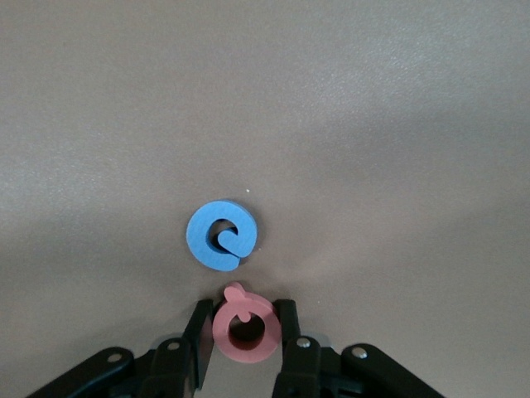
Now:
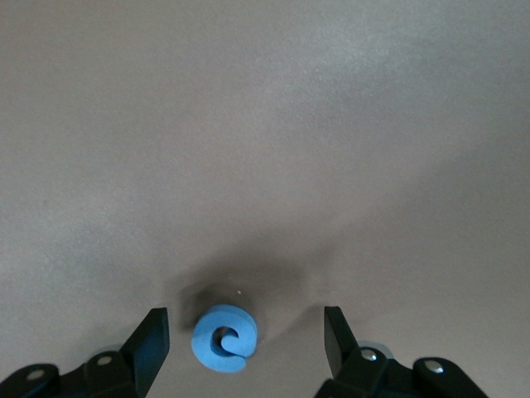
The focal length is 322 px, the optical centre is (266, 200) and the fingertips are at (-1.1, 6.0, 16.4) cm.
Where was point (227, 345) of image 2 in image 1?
[224, 240]
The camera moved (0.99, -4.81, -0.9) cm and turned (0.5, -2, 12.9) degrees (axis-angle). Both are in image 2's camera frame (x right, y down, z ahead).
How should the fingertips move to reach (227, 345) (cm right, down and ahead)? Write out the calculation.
Same point in image 1: (224, 240)
Lens distortion: small
With the camera's turn undone = (224, 240) rotated by (-0.5, 2, -12.9) degrees = (246, 250)
Parallax in y = 250 - 345 = -95 px
Pixels from centre = 250 - 200 = 50 px
Depth = (focal length * move down - pixels from centre * move ahead) / parallax = (322 * (-4.81) - 50 * (-0.9)) / (-95) = (-1548.82 - (-45)) / (-95) = -1503.82 / (-95) = 15.8 cm
Right of the camera = (x - centre x) * depth / focal length = (227 - 266) * 15.8 / 322 = -1.9 cm
Down from the camera = (y - centre y) * depth / focal length = (345 - 200) * 15.8 / 322 = 7.1 cm
From the fingertips = (right, down, depth) - fingertips = (-1.9, 7.1, 15.8) - (-1.1, 6.0, 16.4) = (-0.8, 1.1, -0.6) cm
Would closing now pinch that exact spot? maybe
